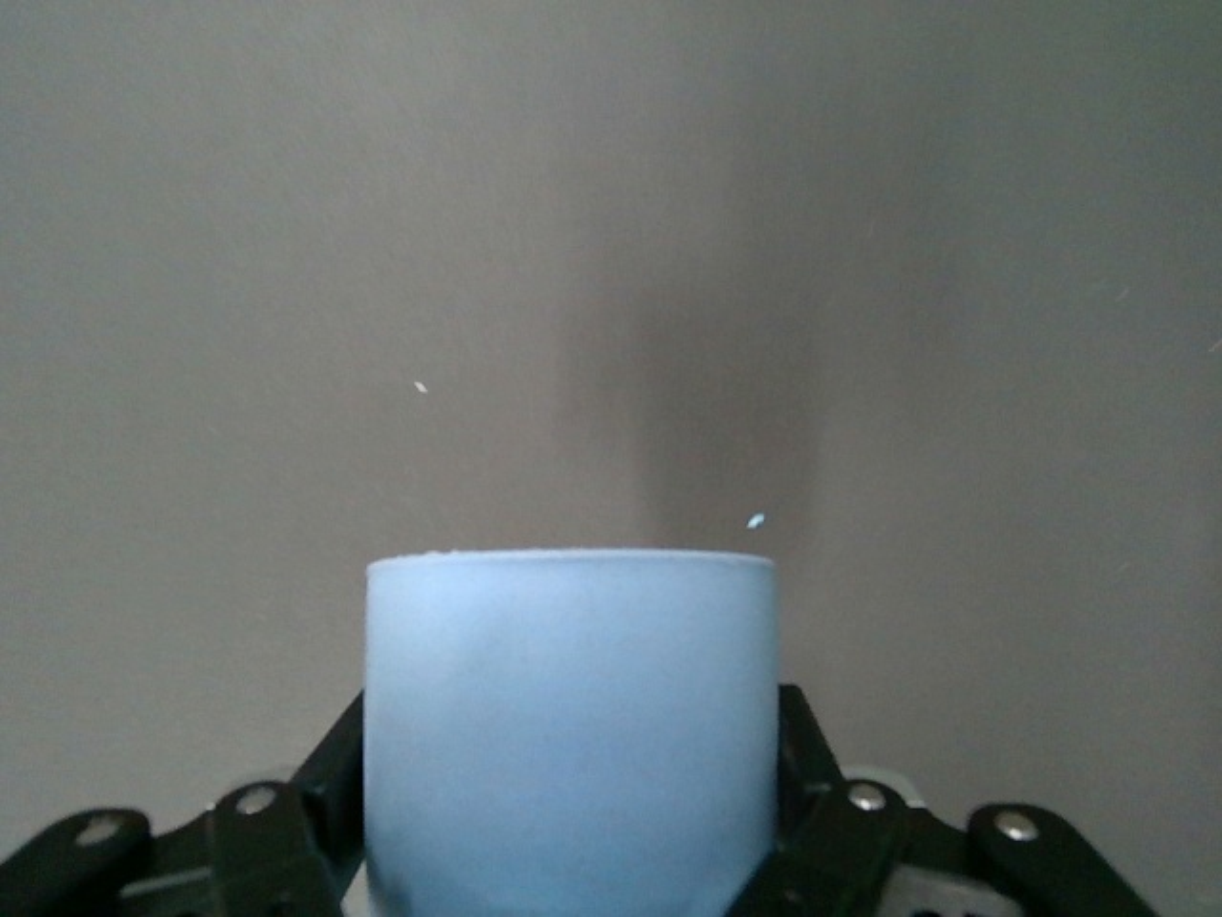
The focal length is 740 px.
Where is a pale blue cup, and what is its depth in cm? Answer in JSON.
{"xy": [569, 705], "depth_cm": 9.9}
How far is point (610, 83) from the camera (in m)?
0.314
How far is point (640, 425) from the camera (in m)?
0.315
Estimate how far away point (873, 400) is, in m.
0.321
